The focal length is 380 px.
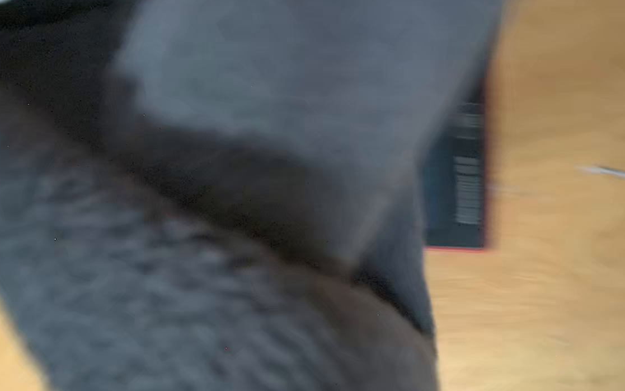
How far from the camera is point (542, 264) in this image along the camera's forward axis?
9.37 inches

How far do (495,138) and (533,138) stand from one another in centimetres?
1.9

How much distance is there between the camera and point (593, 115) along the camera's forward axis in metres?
0.25

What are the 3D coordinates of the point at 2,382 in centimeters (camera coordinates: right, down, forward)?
(-22.0, 12.5, 22.3)

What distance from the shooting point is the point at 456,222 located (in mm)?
239

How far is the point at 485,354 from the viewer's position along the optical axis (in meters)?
0.23

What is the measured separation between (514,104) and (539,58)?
28 mm

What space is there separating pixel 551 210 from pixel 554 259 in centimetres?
2.5

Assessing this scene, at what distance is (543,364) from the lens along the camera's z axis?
0.758 ft

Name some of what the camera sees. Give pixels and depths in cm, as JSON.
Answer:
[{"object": "red-edged board", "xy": [464, 171], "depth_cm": 24.3}]

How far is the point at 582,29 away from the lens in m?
0.25

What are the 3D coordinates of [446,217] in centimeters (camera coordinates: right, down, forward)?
(7.4, 1.3, 23.9)

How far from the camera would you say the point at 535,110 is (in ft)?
0.82

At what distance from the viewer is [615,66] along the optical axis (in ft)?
0.82
